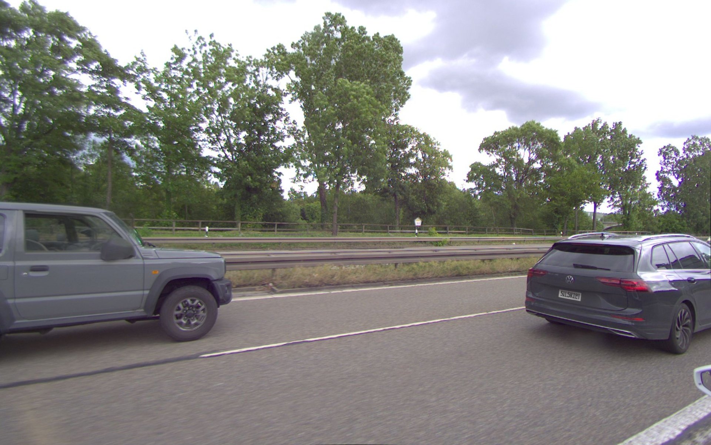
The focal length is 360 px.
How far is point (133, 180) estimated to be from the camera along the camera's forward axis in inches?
1218

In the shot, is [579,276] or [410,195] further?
[410,195]

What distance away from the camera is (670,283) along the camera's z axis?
4448mm

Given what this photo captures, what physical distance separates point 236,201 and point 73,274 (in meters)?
25.5

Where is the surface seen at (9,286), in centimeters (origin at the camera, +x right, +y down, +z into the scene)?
(-368, 62, 384)

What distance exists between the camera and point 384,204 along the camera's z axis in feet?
154

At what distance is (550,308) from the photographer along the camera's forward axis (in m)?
4.13

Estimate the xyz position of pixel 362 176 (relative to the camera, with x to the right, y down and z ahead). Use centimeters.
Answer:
(40, -444, 3475)

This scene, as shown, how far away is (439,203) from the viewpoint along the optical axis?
1550 inches

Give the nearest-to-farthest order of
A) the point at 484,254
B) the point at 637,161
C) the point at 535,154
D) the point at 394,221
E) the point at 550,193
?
the point at 484,254
the point at 394,221
the point at 550,193
the point at 535,154
the point at 637,161

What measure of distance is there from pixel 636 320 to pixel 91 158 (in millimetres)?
36888

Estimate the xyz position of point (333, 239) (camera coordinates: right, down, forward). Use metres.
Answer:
(-1.68, 0.98, 25.20)

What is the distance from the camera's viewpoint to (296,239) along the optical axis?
2413 cm

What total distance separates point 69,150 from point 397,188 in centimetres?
2801

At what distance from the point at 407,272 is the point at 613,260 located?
6.78 metres

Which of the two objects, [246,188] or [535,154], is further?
[535,154]

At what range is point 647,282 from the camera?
428cm

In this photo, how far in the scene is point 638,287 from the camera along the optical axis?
4147 mm

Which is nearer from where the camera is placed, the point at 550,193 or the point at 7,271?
the point at 7,271

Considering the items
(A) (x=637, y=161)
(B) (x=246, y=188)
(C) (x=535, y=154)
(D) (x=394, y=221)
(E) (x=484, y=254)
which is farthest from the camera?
(A) (x=637, y=161)

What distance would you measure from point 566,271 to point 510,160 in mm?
45585

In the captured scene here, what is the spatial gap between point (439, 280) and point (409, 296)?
271 cm

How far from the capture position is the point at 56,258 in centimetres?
411
